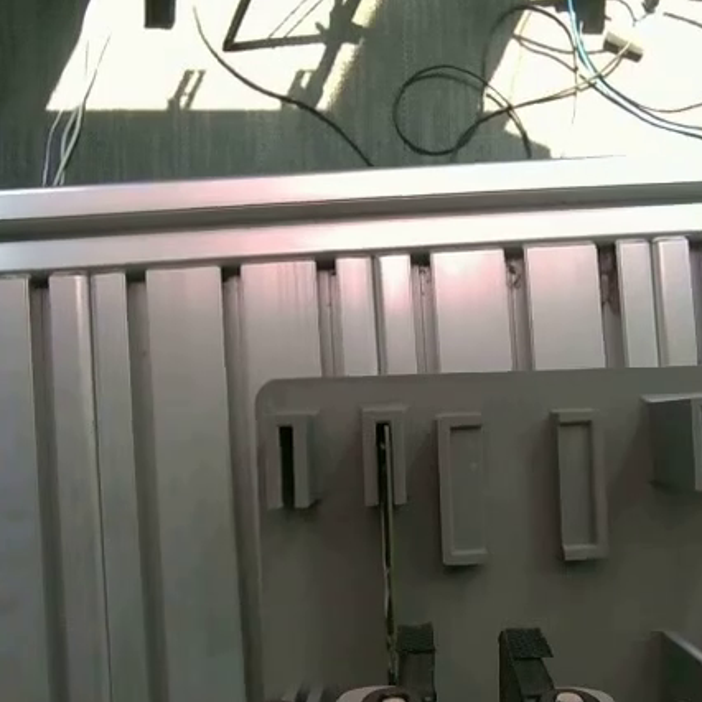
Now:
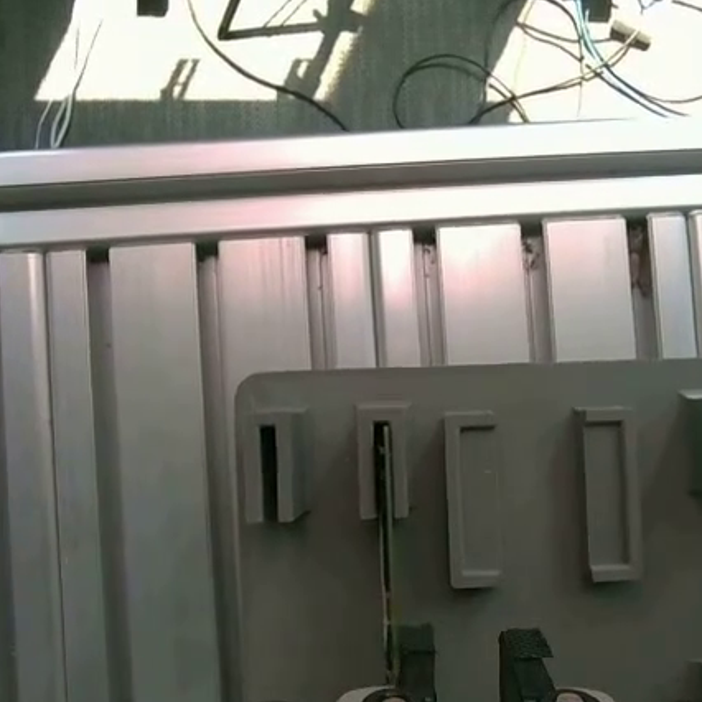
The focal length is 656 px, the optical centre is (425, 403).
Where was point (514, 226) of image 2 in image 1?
[499, 251]
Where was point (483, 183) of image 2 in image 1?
[472, 213]
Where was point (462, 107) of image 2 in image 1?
[460, 117]
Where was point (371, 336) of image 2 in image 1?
[374, 347]
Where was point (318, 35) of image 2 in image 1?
[321, 46]
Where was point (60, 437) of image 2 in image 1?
[103, 435]
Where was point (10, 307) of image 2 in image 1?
[59, 322]
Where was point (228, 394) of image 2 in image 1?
[249, 398]
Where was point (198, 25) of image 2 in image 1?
[204, 37]
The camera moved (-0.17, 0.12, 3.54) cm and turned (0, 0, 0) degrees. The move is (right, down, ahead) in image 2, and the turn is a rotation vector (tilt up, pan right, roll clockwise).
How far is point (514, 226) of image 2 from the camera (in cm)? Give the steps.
Match in image 1: (499, 251)
Lens distortion: small
Without the rotation = (499, 251) rotated by (0, 0, 0) degrees = (499, 251)
Disparity in y = 251 - 226 = 25 px
Pixels from centre = 251 - 403 = -152 px
Depth = (focal length × move down - pixels from centre × move ahead) / disparity = (656 × 0.12 - (-152) × 3.54) / 25 = (78.72 - (-538.08)) / 25 = 616.8 / 25 = 24.7 cm
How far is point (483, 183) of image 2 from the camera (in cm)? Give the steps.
Match in image 1: (472, 213)
Lens distortion: small
Without the rotation = (472, 213) rotated by (0, 0, 0) degrees = (472, 213)
Disparity in y = 213 - 183 = 30 px
Pixels from centre = 213 - 403 = -190 px
Depth = (focal length × move down - pixels from centre × move ahead) / disparity = (656 × 0.12 - (-190) × 3.54) / 30 = (78.72 - (-672.6)) / 30 = 751.32 / 30 = 25.0 cm
